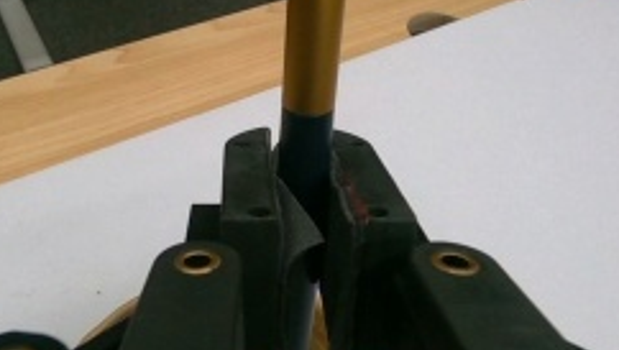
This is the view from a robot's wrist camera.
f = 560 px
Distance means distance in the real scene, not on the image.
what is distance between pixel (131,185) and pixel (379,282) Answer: ~20 centimeters.
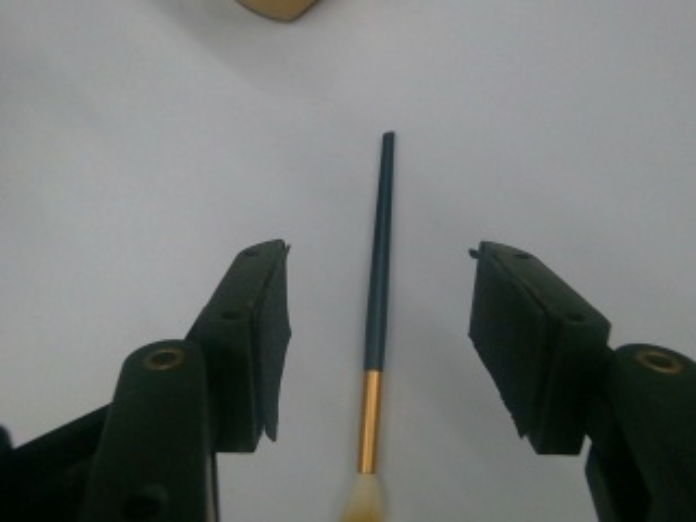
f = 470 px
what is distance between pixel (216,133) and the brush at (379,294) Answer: ~11 centimeters.
